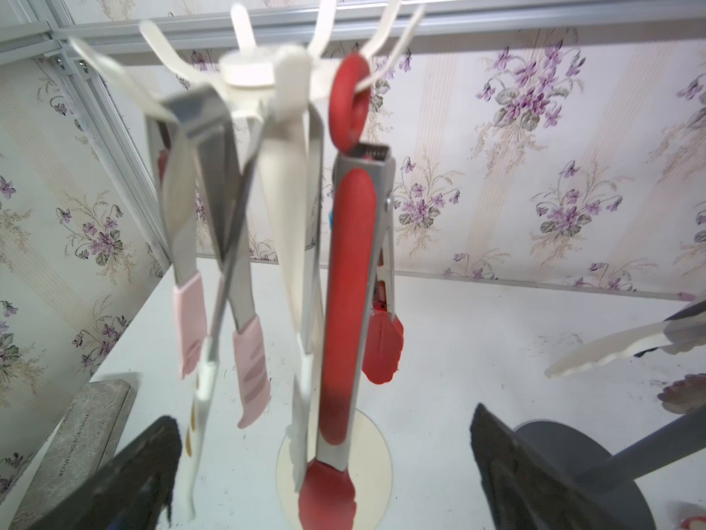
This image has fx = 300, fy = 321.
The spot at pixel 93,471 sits 33 centimeters from the camera.
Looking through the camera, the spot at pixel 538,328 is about 51 centimeters away.
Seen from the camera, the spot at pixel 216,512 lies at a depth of 33 centimeters.
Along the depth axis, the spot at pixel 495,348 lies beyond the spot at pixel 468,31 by 14 centimeters.
